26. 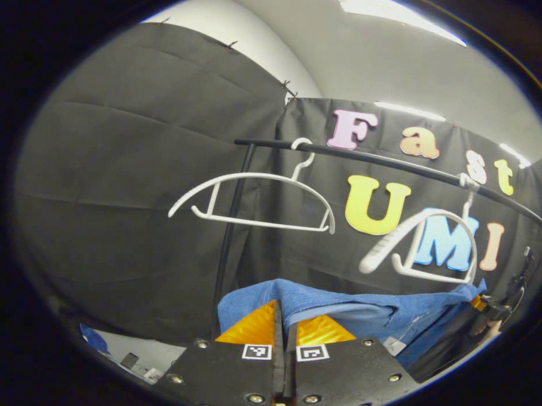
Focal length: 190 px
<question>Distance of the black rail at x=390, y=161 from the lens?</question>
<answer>0.245 meters</answer>
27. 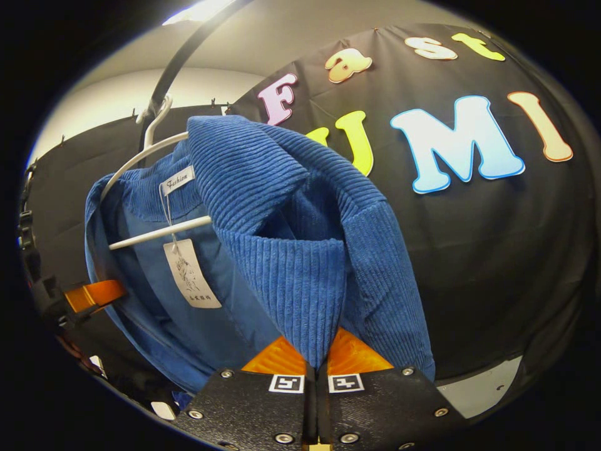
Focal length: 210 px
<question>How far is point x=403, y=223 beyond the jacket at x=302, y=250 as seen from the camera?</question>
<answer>0.473 meters</answer>
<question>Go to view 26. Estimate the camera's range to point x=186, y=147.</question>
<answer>0.690 meters</answer>
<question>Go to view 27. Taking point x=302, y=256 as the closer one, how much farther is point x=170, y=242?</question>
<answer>0.081 meters</answer>
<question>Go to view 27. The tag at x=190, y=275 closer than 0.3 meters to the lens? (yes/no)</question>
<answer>Yes</answer>
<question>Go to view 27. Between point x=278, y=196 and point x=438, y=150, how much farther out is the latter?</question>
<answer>0.336 meters</answer>
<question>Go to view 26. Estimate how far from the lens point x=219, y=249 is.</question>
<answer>0.915 meters</answer>
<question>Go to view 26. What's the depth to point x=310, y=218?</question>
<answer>0.921 meters</answer>
